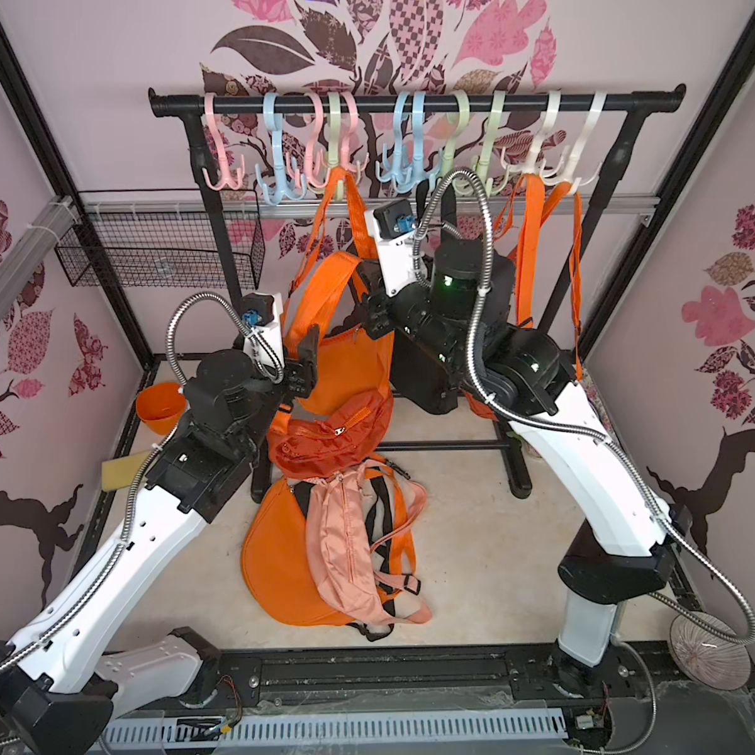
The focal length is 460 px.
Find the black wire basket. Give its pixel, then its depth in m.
(222, 249), 0.716 m
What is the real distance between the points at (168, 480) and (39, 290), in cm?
61.6
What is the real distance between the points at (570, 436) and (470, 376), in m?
0.11
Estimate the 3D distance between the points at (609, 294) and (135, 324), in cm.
117.0
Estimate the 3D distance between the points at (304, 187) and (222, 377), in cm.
32.7
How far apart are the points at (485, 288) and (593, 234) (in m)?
0.45
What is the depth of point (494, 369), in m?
0.42
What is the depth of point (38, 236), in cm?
79.7
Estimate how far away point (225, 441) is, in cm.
47.2
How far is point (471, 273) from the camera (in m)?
0.39
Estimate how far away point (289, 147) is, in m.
0.87
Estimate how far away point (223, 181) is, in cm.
63.2
